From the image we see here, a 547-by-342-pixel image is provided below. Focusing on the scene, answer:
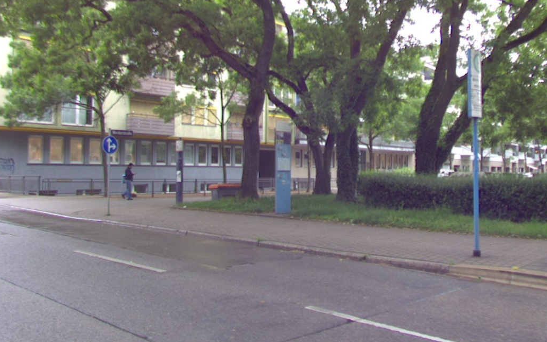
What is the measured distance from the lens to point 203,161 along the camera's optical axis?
4928cm

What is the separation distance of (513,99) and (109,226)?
48.4 feet

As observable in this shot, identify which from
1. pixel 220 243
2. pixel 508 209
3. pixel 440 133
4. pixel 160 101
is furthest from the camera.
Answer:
pixel 160 101

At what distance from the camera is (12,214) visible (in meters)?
20.0

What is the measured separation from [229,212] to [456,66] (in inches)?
388

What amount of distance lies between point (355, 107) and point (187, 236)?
27.5 ft

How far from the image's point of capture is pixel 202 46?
24.3 m

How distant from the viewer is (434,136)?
20482 millimetres

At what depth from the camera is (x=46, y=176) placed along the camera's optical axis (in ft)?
117

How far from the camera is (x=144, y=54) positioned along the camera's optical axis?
24.3 m

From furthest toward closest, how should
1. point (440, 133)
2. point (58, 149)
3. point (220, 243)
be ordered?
1. point (58, 149)
2. point (440, 133)
3. point (220, 243)

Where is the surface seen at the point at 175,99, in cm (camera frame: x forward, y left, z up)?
(3406, 606, 443)

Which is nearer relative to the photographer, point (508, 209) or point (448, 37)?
point (508, 209)

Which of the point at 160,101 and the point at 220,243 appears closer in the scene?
the point at 220,243

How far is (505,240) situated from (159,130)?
32.1 meters

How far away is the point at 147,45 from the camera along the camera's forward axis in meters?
24.3

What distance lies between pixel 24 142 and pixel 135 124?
6839mm

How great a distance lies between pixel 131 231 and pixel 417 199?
26.7 feet

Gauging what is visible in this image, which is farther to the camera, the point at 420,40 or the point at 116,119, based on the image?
the point at 116,119

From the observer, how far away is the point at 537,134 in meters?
19.6

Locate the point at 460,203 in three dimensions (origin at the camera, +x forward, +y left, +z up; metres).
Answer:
(14.56, -5.29, -0.89)

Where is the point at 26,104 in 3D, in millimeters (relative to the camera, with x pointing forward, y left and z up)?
(25599, 11300, 3010)

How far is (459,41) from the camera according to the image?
18.8m
